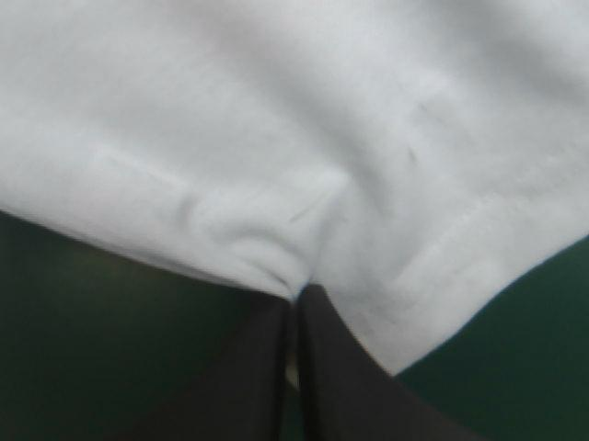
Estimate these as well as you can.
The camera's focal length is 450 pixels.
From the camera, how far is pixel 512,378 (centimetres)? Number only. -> 12.9
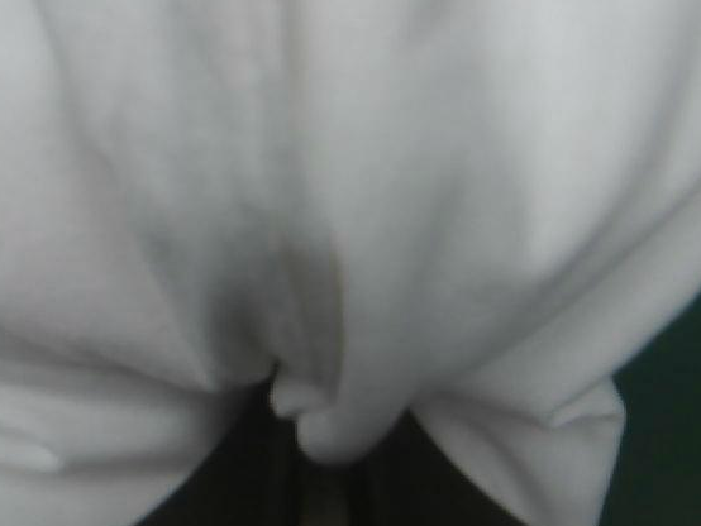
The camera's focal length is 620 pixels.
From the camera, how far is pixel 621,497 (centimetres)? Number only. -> 14.9
